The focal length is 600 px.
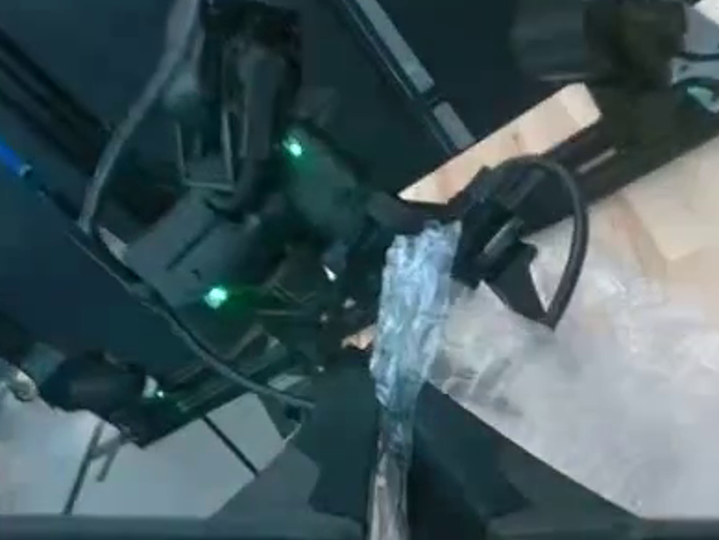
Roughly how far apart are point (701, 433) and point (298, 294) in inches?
9.46

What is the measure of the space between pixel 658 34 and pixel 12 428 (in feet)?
11.96

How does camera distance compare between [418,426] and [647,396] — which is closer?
[418,426]

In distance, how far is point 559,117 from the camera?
620 millimetres

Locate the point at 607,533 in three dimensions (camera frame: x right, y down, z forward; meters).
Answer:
(0.016, 0.017, 0.039)

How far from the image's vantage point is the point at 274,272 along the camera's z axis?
0.31 metres

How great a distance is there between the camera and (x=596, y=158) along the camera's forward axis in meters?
0.54

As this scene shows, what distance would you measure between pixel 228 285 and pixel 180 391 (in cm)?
45.2

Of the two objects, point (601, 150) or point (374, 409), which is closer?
point (374, 409)

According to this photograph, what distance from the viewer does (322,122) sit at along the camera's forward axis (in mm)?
327

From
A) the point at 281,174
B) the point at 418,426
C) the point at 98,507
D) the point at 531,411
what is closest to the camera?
the point at 418,426

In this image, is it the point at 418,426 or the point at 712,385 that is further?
the point at 712,385

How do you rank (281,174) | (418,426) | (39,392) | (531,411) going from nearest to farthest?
1. (418,426)
2. (281,174)
3. (531,411)
4. (39,392)

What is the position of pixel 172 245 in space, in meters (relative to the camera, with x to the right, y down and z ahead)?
(-0.094, -0.012, 0.293)

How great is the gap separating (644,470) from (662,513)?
26 mm

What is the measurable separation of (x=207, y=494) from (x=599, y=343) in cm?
168.3

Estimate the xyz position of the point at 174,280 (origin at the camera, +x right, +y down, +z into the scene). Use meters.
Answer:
(-0.092, 0.005, 0.291)

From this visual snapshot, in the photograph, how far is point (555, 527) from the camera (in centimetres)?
4.7

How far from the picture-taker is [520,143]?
0.63 m

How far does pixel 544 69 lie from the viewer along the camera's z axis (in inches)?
17.43

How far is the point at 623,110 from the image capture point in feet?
1.57

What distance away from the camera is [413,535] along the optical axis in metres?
0.08
